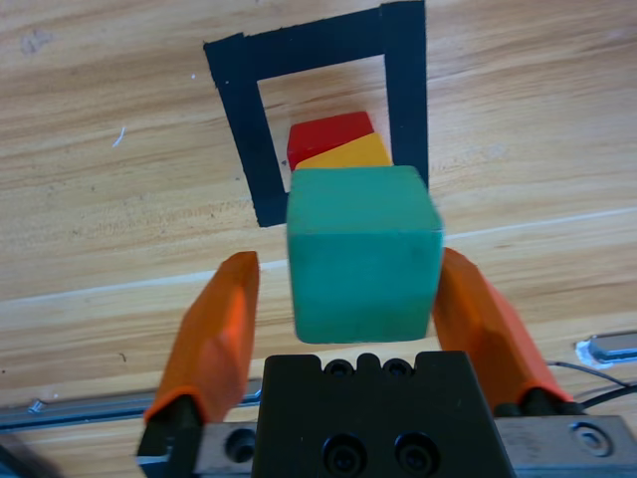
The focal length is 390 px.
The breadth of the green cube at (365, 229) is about 0.039 metres.
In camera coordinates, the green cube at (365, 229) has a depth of 0.098 metres.
